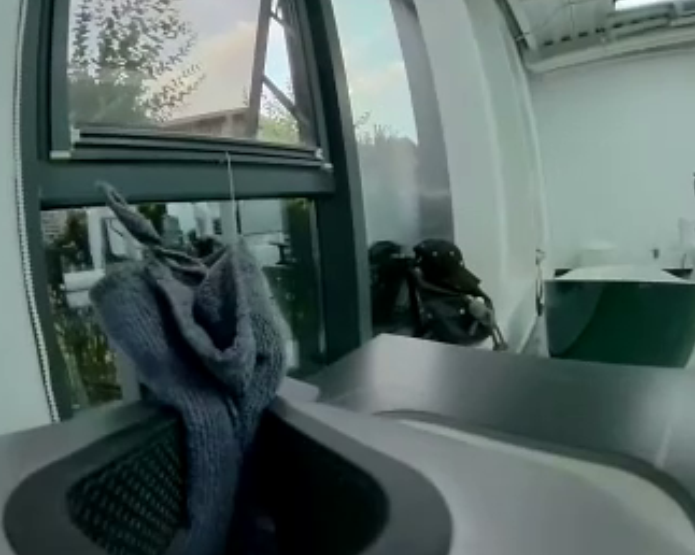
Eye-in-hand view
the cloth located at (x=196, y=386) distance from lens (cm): 7.8
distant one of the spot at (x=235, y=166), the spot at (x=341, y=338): spot at (x=341, y=338)
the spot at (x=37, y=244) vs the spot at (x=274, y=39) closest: spot at (x=37, y=244)
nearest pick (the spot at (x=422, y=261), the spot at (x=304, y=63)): spot at (x=304, y=63)
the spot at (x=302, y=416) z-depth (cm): 8.4
